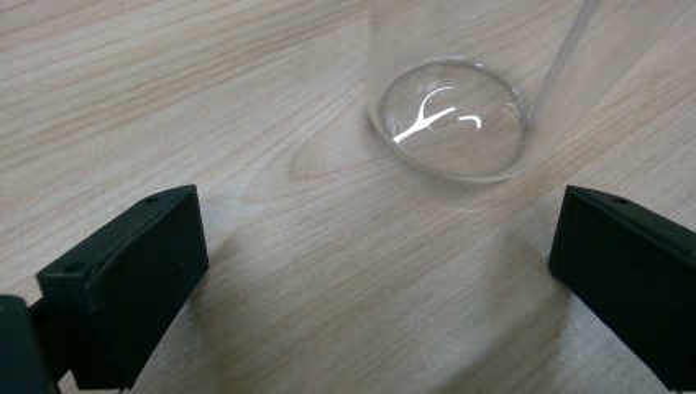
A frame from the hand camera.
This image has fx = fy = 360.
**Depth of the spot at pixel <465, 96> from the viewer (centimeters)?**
12.3 centimeters

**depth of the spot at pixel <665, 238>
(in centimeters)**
6.1 centimeters

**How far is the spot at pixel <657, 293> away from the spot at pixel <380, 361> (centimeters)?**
5.8 centimeters

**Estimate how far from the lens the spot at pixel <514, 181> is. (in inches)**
4.3 inches

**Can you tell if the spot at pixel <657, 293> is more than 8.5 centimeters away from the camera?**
Nope

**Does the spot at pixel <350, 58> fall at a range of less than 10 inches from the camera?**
Yep

